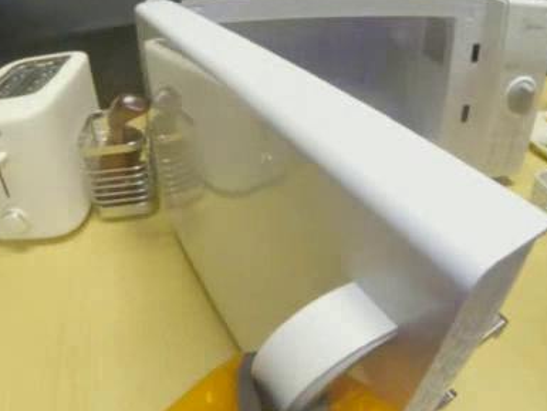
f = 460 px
measured depth of the table at pixel <46, 351> ... 35.0 cm
range delta the point at <118, 179> minus the point at <36, 95> ... 8.1 cm
depth of the point at <456, 270> ... 9.1 cm
camera-to-point at <149, 184> distance ... 51.2 cm
the table at pixel <46, 351> → the point at <67, 324> length ... 3.9 cm
range to the point at <71, 337> ... 36.8 cm
